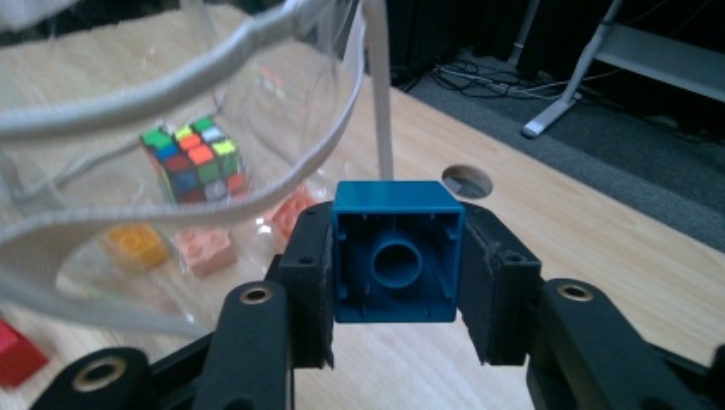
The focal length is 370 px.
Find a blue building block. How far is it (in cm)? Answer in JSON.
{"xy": [383, 262], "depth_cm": 9.6}
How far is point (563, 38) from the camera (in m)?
1.769
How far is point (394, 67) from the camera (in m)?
1.684
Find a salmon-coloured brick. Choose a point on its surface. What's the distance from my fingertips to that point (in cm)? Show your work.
Where the fingertips would meet: pixel (391, 226), depth ≈ 11.2 cm
Salmon-coloured brick: pixel (202, 243), depth ≈ 27.8 cm
Ahead = object depth - fingertip depth = 27.8 - 11.2 = 16.6 cm
Right of the fingertips ≈ -12.8 cm
Down from the fingertips ≈ 2.2 cm
Total distance = √(ahead² + right² + down²) = √(16.6² + (-12.8)² + 2.2²) = 21.1 cm
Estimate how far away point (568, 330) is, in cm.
5.7
